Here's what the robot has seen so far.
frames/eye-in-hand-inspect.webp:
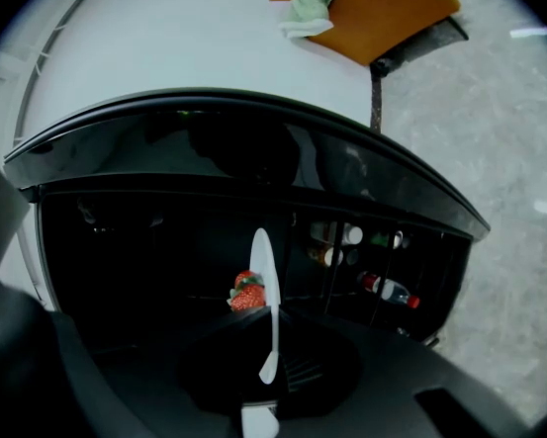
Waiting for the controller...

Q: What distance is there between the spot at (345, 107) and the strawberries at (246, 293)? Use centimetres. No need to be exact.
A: 95
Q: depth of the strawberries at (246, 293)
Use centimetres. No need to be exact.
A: 13
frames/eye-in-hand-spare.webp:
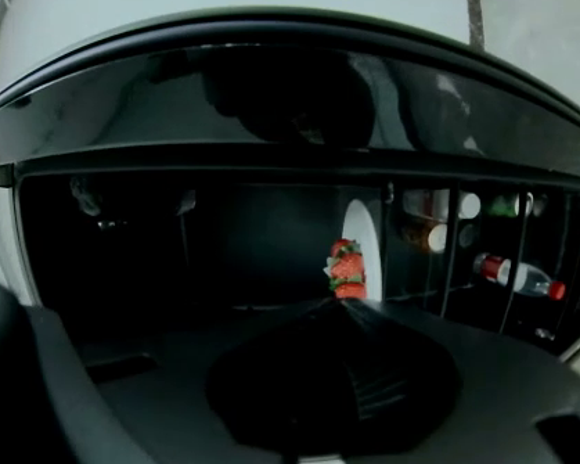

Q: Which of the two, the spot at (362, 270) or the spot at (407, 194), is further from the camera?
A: spot at (407, 194)
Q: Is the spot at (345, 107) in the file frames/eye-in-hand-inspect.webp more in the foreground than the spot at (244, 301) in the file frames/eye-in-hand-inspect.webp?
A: No.
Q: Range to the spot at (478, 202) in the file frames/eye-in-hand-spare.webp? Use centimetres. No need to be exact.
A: 23
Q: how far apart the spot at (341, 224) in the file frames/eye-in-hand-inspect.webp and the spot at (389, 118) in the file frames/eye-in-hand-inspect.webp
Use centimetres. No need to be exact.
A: 98
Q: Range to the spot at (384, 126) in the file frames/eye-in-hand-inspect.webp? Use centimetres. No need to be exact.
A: 71
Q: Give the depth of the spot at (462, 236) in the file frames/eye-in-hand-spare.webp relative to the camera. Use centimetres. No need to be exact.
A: 31
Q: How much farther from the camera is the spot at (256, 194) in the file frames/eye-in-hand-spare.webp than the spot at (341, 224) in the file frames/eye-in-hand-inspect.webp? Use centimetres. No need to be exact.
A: 22
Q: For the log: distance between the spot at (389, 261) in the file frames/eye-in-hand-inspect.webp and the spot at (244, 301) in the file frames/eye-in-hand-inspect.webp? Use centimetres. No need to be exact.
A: 28
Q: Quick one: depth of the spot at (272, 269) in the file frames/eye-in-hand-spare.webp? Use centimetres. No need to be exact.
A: 44
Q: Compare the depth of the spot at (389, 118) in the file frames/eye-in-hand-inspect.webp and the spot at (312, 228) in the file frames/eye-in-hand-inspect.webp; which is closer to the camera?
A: spot at (312, 228) in the file frames/eye-in-hand-inspect.webp
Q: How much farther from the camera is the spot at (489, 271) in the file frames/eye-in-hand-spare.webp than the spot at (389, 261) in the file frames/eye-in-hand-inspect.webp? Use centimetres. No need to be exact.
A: 11
